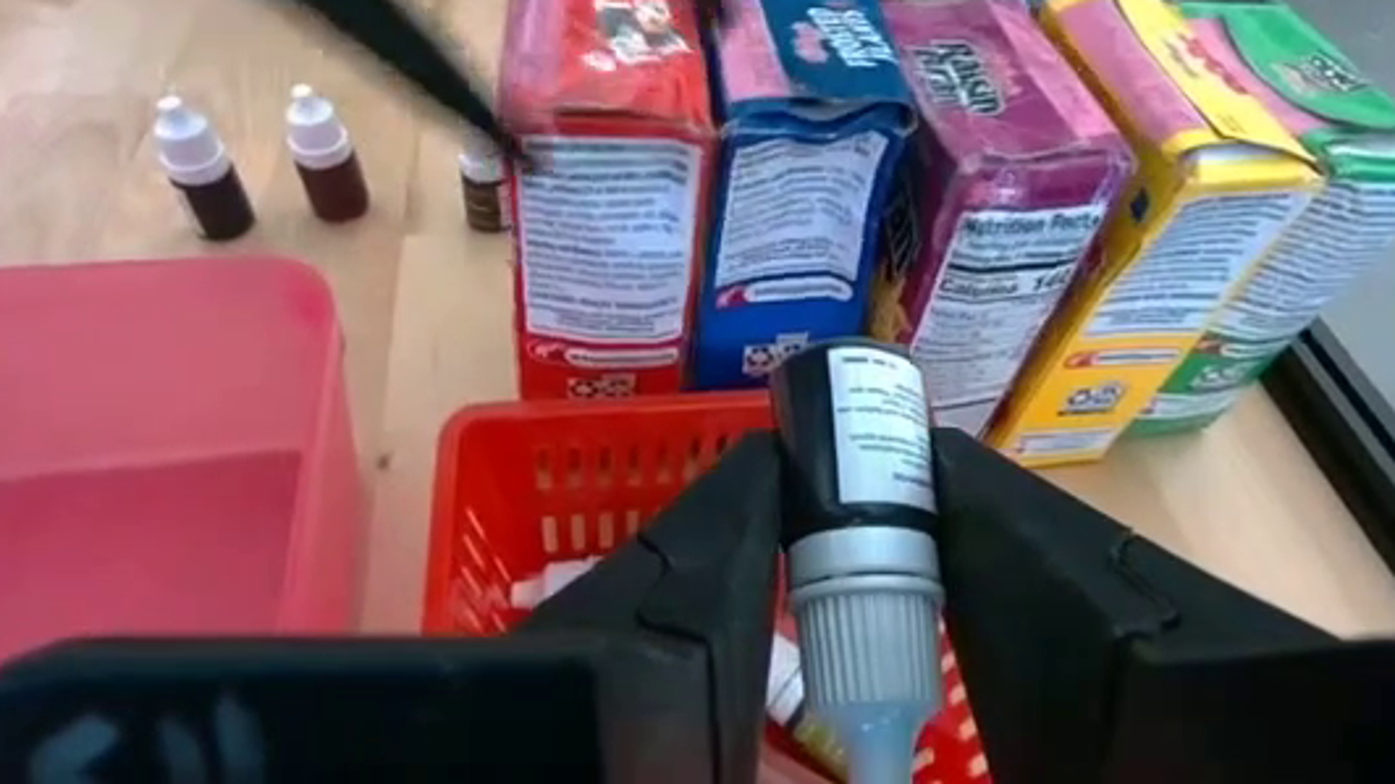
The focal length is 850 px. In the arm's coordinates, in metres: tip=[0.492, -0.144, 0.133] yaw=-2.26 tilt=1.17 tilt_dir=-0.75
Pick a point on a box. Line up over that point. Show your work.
Box: pixel (601, 79)
Spot straight below the gripper: (850, 460)
Offset right in the image ~ -0.044 m
Offset up in the image ~ 0.088 m
Image right, in the arm's axes = (cos(yaw), sin(yaw)) = (cos(-2.26), sin(-2.26)) = (-0.636, -0.772)
Image up, in the arm's axes = (-sin(yaw), cos(yaw)) = (0.772, -0.636)
Move = offset right * image right + offset up * image up = -0.044 * (-0.636, -0.772) + 0.088 * (0.772, -0.636) = (0.096, -0.022) m
Target = tip + move = (0.492, -0.144) + (0.096, -0.022) = (0.588, -0.166) m
Distance to move = sqrt(0.096**2 + (-0.022)**2) = 0.098 m
Lined up already (within 0.02 m)? 0.098 >= 0.02, so no
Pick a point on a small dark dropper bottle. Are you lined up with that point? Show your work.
Small dark dropper bottle: pixel (200, 171)
Spot straight below the gripper: (850, 460)
Offset right in the image ~ -0.178 m
Offset up in the image ~ 0.154 m
Image right, in the arm's axes = (cos(yaw), sin(yaw)) = (cos(-2.26), sin(-2.26)) = (-0.636, -0.772)
Image up, in the arm's axes = (-sin(yaw), cos(yaw)) = (0.772, -0.636)
Move = offset right * image right + offset up * image up = -0.178 * (-0.636, -0.772) + 0.154 * (0.772, -0.636) = (0.232, 0.039) m
Target = tip + move = (0.492, -0.144) + (0.232, 0.039) = (0.724, -0.105) m
Distance to move = sqrt(0.232**2 + 0.039**2) = 0.235 m
Lined up (within 0.02 m)? 0.235 >= 0.02, so no
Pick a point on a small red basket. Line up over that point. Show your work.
Small red basket: pixel (562, 470)
Spot straight below the gripper: (850, 460)
Offset right in the image ~ -0.047 m
Offset up in the image ~ 0.053 m
Image right, in the arm's axes = (cos(yaw), sin(yaw)) = (cos(-2.26), sin(-2.26)) = (-0.636, -0.772)
Image up, in the arm's axes = (-sin(yaw), cos(yaw)) = (0.772, -0.636)
Move = offset right * image right + offset up * image up = -0.047 * (-0.636, -0.772) + 0.053 * (0.772, -0.636) = (0.071, 0.003) m
Target = tip + move = (0.492, -0.144) + (0.071, 0.003) = (0.563, -0.141) m
Distance to move = sqrt(0.071**2 + 0.003**2) = 0.071 m
Lined up already (within 0.02 m)? 0.071 >= 0.02, so no
